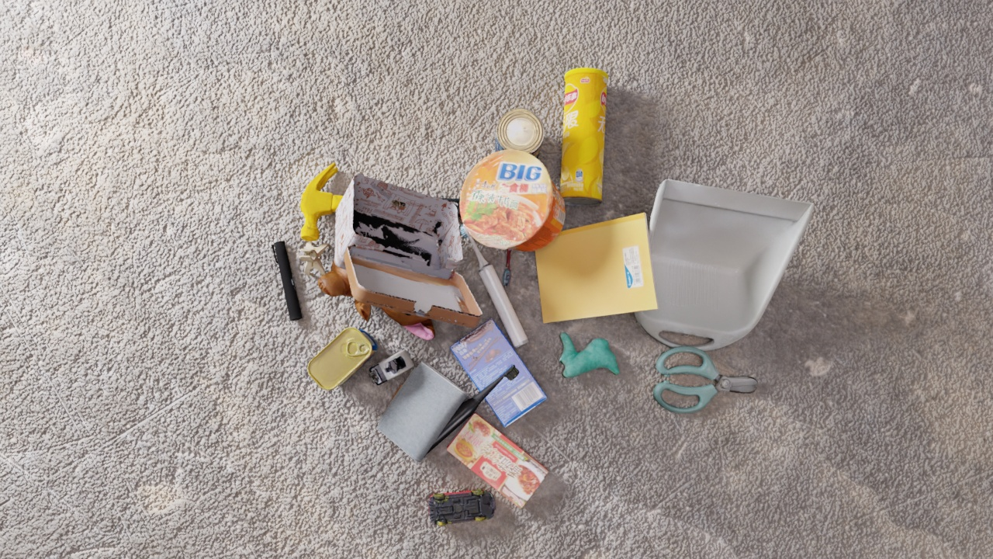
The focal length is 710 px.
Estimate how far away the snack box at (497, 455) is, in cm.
113.8
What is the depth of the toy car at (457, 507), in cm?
112.8
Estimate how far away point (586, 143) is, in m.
1.12
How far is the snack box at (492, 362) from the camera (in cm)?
114.7
